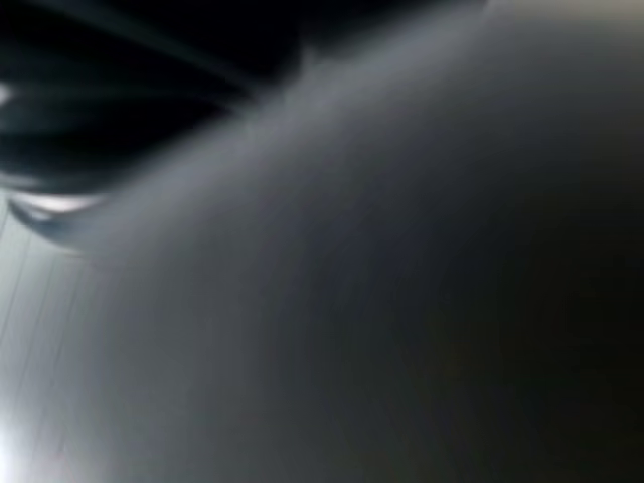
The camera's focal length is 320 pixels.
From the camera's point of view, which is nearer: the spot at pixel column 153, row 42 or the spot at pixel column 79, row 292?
The spot at pixel column 153, row 42

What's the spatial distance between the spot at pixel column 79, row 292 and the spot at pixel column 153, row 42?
Approximately 171 millimeters

